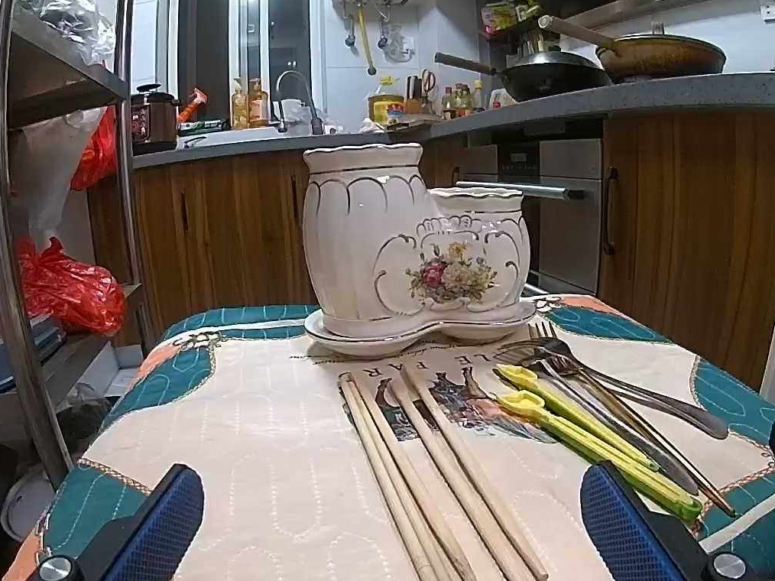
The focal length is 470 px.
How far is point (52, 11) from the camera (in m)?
0.39
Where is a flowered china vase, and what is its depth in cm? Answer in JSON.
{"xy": [400, 254], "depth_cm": 30.9}
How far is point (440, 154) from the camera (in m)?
1.41
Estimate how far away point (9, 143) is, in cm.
75.1
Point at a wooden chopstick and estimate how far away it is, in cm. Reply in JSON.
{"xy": [446, 426], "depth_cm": 24.3}
